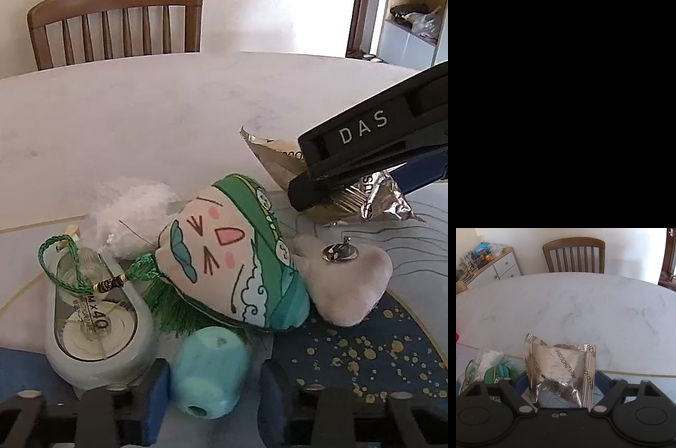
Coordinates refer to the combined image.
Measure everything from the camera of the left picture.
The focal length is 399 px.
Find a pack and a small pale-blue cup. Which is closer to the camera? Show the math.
Pack: at (374, 196), depth: about 21.3 cm
Small pale-blue cup: at (211, 377), depth: about 13.3 cm
Depths: 13.3 < 21.3
Closer to the camera: small pale-blue cup
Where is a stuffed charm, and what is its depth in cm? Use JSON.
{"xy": [236, 260], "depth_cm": 16.2}
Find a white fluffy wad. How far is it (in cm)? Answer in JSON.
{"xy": [129, 212], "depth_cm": 20.6}
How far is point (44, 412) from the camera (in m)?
0.086
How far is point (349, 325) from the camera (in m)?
0.173
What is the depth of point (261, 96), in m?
0.354
